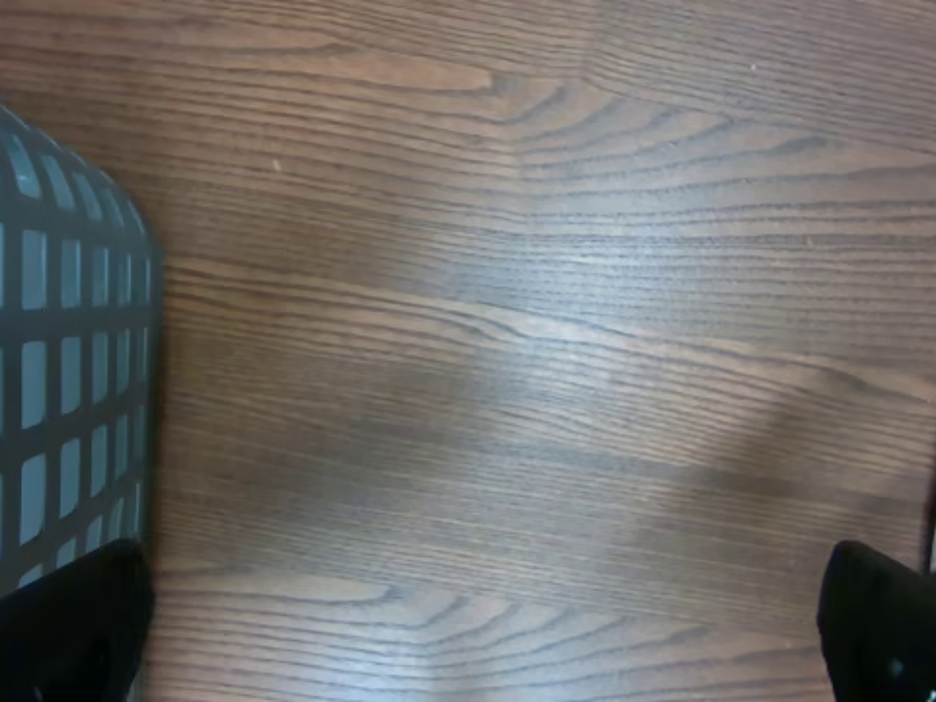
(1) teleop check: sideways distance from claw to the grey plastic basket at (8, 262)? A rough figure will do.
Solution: Left: 132mm.
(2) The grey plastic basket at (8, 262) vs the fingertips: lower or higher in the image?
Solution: Higher.
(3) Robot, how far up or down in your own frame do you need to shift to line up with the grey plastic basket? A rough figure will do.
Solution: Up: 17mm.
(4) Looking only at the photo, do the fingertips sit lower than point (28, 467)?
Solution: Yes.
